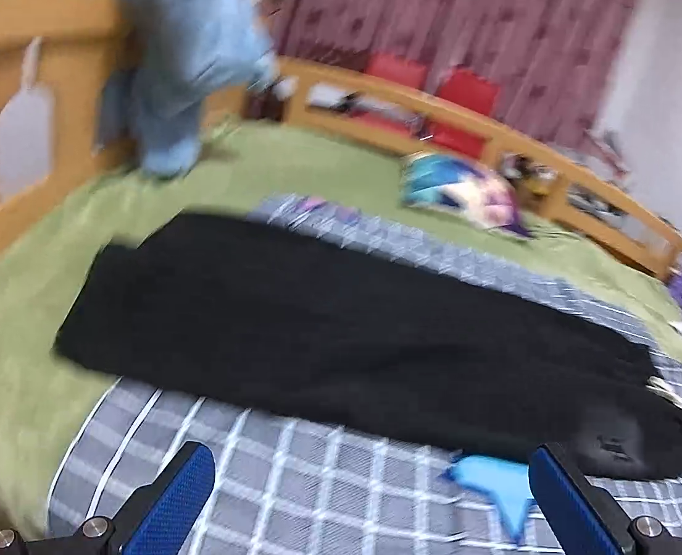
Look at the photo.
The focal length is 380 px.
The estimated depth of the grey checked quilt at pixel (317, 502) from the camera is 25.8 centimeters.
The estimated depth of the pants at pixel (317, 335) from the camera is 40.7 centimeters.
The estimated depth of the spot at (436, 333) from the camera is 46.1 centimeters.
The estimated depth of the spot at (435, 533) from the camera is 25.1 centimeters.
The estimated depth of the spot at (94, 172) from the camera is 61.2 centimeters.
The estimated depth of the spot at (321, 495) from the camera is 26.3 centimeters.
